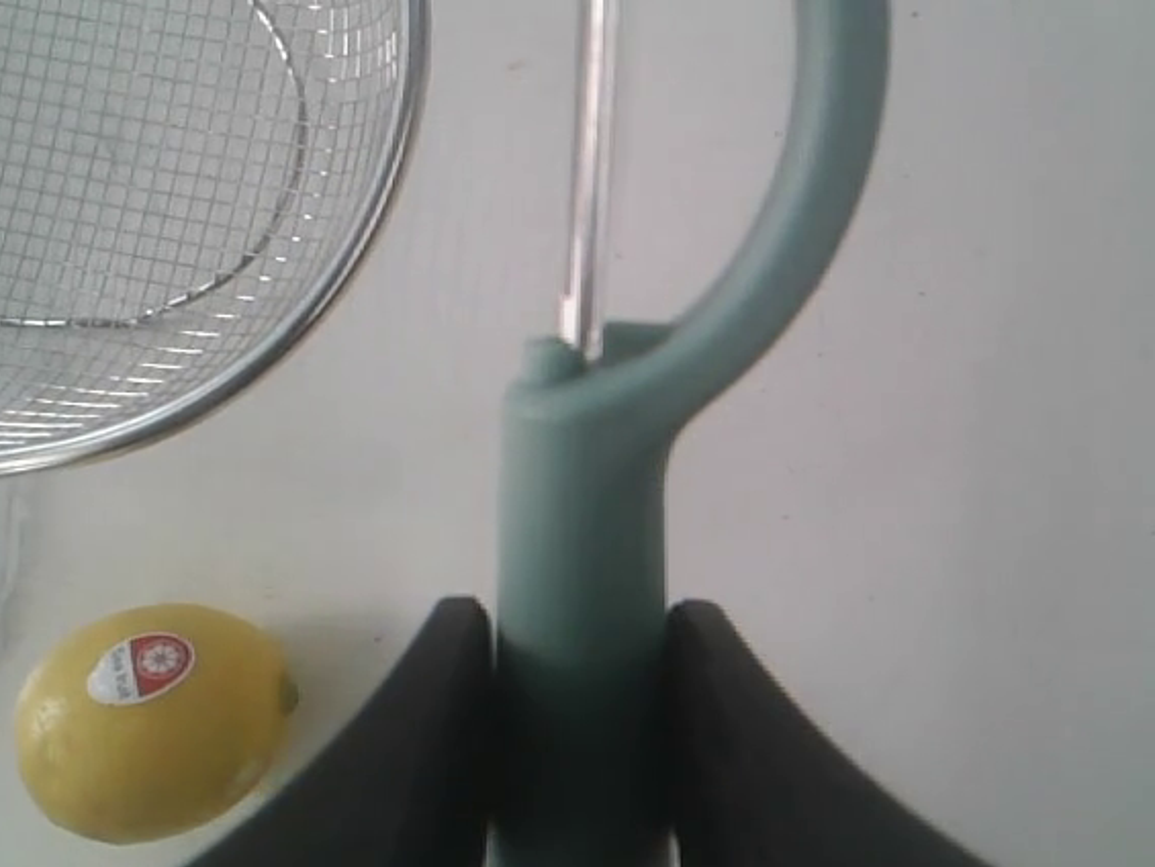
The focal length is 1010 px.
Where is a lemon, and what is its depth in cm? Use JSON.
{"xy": [154, 720], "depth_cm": 22.7}
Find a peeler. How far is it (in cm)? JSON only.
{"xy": [581, 532], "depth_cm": 10.7}
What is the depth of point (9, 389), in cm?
28.7
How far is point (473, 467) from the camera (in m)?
0.28
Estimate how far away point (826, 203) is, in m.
0.10
